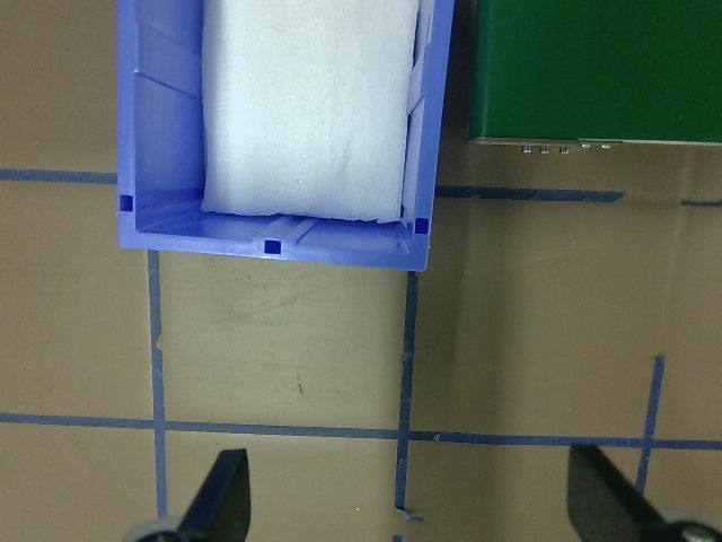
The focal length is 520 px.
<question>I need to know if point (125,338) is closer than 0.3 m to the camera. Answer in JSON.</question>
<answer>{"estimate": false}</answer>
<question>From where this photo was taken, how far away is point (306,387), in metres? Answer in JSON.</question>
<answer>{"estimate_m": 0.505}</answer>
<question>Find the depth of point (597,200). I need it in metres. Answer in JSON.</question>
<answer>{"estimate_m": 0.467}</answer>
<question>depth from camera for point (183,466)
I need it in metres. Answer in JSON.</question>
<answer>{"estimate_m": 0.522}</answer>
